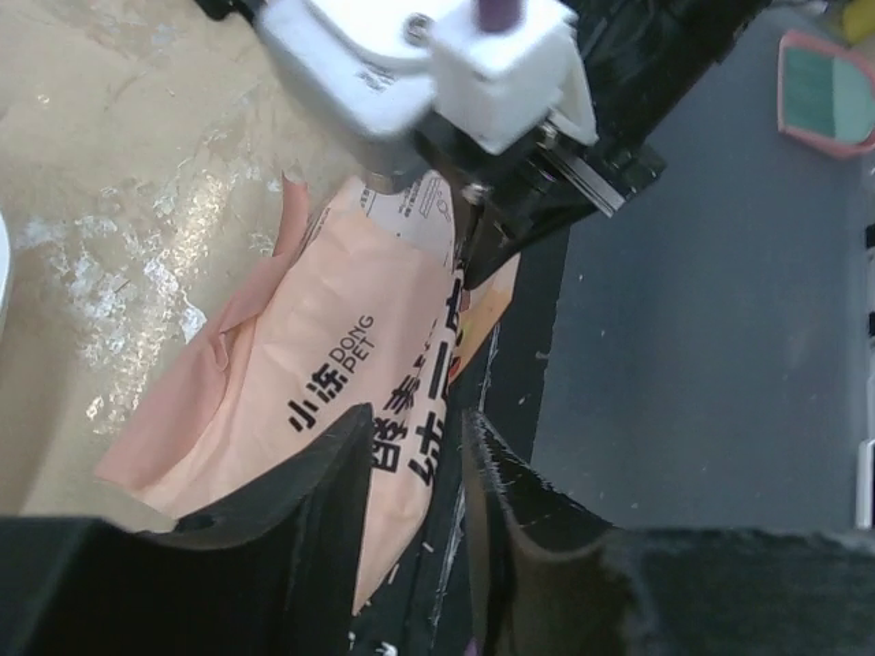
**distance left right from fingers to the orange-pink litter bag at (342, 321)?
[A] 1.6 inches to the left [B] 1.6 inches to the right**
[A] 1.6 inches to the left

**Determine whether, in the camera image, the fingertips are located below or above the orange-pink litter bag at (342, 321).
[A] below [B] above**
[A] below

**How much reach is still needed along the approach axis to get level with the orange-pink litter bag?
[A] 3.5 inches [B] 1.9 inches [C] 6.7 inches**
[A] 3.5 inches

